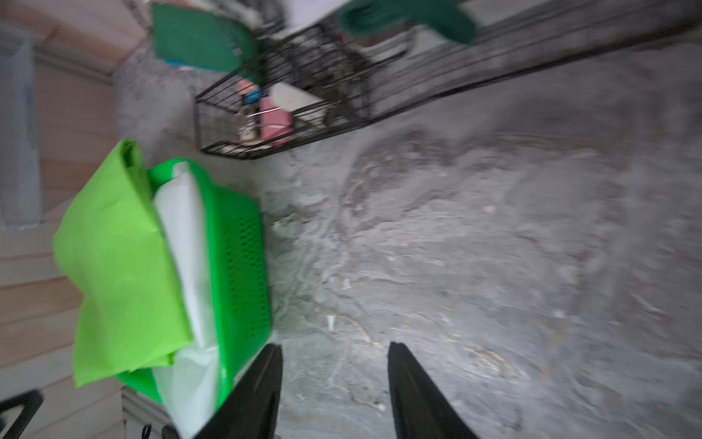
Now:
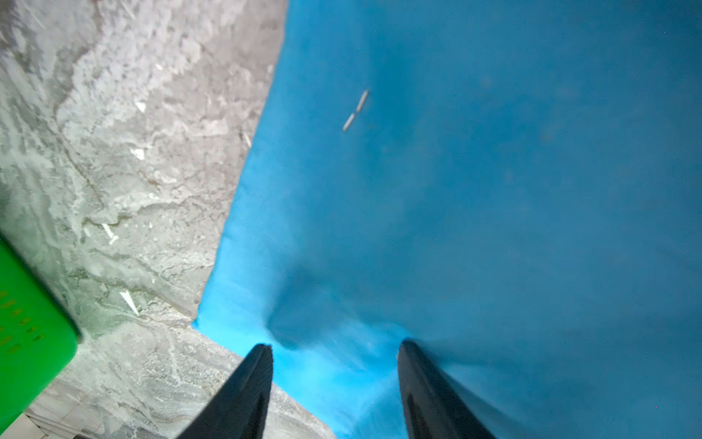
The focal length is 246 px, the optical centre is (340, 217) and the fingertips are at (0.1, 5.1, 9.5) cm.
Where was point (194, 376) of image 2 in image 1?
[348, 382]
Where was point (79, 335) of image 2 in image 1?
[267, 333]
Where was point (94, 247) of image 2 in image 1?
[329, 287]
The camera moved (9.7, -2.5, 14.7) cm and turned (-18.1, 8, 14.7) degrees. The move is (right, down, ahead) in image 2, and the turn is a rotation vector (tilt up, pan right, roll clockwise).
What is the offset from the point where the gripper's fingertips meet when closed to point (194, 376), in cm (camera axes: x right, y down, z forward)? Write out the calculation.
Same point in image 1: (348, 382)
Lens distortion: small
Without the rotation = (348, 382) rotated by (18.1, -8, -14.7) degrees = (342, 284)
Shift in x = 342 - 194 = 148 px
Pixels from centre = 342 - 340 = 2 px
Depth = (focal length · move right - pixels from centre · move ahead) / shift = (246 · 9.7 - 2 · 14.7) / 148 = (2386.2 - 29.4) / 148 = 2356.8 / 148 = 15.9 cm
Right of the camera ≈ -9.4 cm
Down from the camera ≈ 9.6 cm
From the fingertips = (right, down, depth) - fingertips = (-9.4, 9.6, 15.9) - (0.1, 5.1, 9.5) = (-9.5, 4.5, 6.4) cm
Between the fingers? no
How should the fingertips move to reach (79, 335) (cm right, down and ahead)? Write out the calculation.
Same point in image 1: (267, 333)
Lens distortion: small
Without the rotation = (267, 333) rotated by (18.1, -8, -14.7) degrees = (259, 269)
Shift in x = 259 - 79 = 180 px
Pixels from centre = 259 - 340 = -81 px
Depth = (focal length · move right - pixels from centre · move ahead) / shift = (246 · 9.7 - (-81) · 14.7) / 180 = (2386.2 - (-1190.7)) / 180 = 3576.9 / 180 = 19.9 cm
Right of the camera ≈ -21.1 cm
Down from the camera ≈ 9.0 cm
From the fingertips = (right, down, depth) - fingertips = (-21.1, 9.0, 19.9) - (0.1, 5.1, 9.5) = (-21.2, 3.9, 10.4) cm
Between the fingers? no
